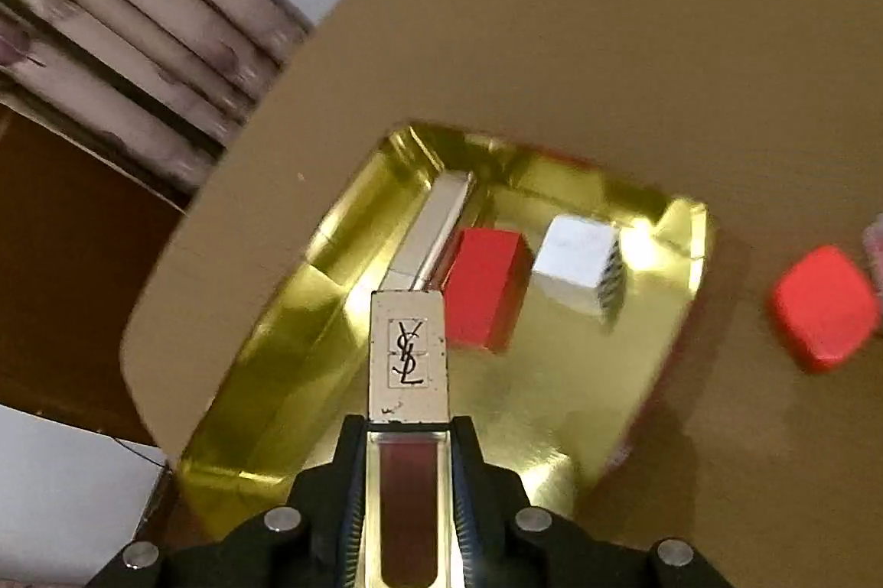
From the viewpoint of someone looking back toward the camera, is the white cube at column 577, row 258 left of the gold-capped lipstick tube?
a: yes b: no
a
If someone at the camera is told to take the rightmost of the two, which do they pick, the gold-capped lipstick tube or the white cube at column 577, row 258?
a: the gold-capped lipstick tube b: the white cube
b
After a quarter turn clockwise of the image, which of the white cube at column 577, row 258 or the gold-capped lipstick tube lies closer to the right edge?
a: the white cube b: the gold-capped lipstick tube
a
